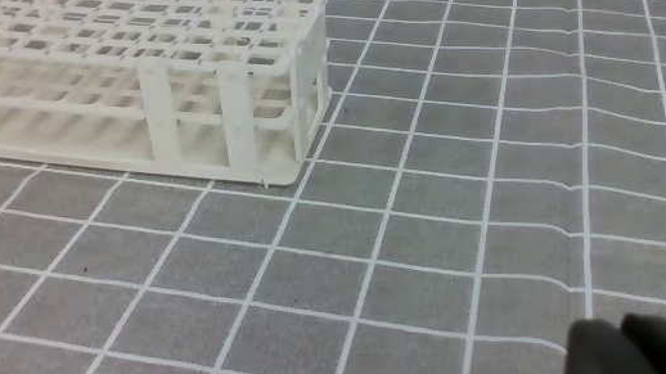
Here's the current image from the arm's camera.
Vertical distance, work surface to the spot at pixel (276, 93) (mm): 41
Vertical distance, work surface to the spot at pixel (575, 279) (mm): 0
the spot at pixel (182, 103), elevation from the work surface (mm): 42
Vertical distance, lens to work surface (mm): 230
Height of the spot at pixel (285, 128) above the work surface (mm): 32
